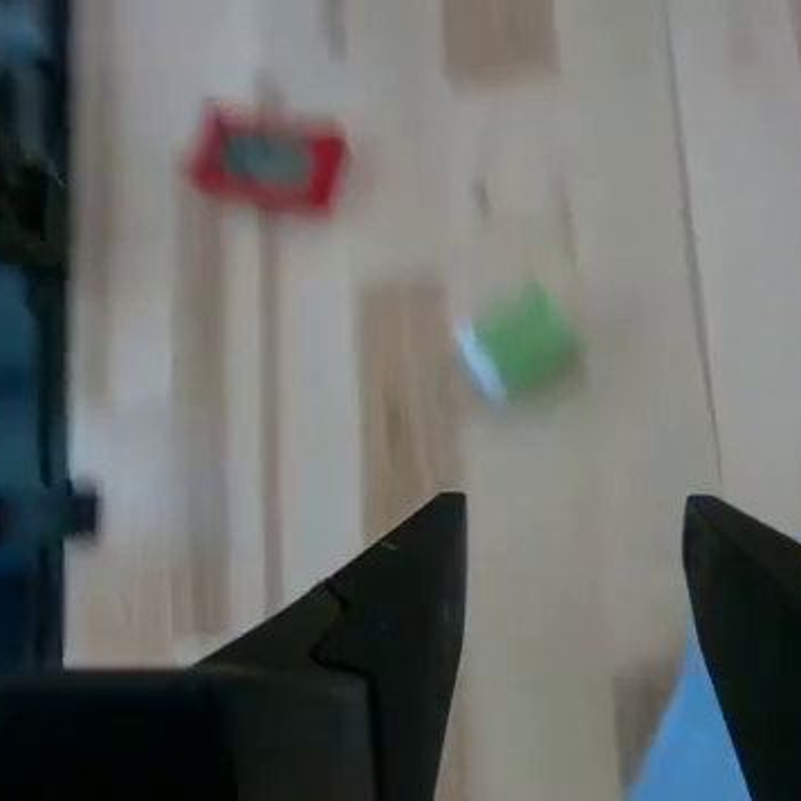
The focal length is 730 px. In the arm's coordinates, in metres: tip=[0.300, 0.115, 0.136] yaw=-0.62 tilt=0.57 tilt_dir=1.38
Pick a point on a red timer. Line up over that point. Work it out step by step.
Red timer: at (265, 162)
Going straight down, the gripper lands at: (650, 523)
Error right in the picture: about -0.151 m
Error up in the picture: about 0.145 m
Picture right, in the arm's axes = (cos(yaw), sin(yaw)) = (cos(-0.62), sin(-0.62)) = (0.814, -0.581)
Picture up, in the arm's axes = (-sin(yaw), cos(yaw)) = (0.581, 0.814)
Move = error right * picture right + error up * picture up = -0.151 * (0.814, -0.581) + 0.145 * (0.581, 0.814) = (-0.039, 0.206) m
New position = tip + move = (0.300, 0.115) + (-0.039, 0.206) = (0.261, 0.321) m
Distance to move = sqrt((-0.039)^2 + 0.206^2) = 0.210 m
Lined up already (within 0.02 m)? 0.210 >= 0.02, so no
